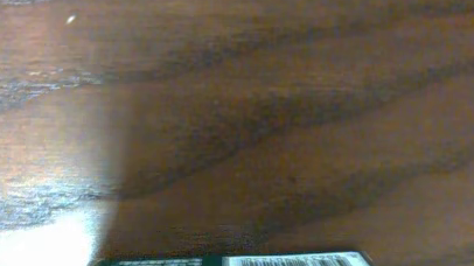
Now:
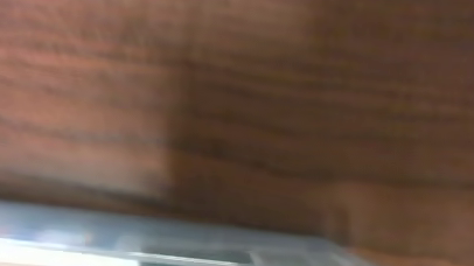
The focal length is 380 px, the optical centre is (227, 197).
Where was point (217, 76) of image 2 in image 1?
out of view
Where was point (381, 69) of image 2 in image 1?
out of view
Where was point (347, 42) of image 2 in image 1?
out of view
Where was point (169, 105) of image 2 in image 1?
out of view
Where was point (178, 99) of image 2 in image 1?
out of view
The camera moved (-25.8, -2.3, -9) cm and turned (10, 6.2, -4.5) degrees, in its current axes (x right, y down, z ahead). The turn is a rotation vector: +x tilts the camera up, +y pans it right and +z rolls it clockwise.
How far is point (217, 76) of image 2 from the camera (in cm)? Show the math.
Same point in image 1: out of view, so can't triangulate
Depth ≈ 14.5 cm
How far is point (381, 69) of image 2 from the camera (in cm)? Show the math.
Same point in image 1: out of view, so can't triangulate
Depth ≈ 14.9 cm
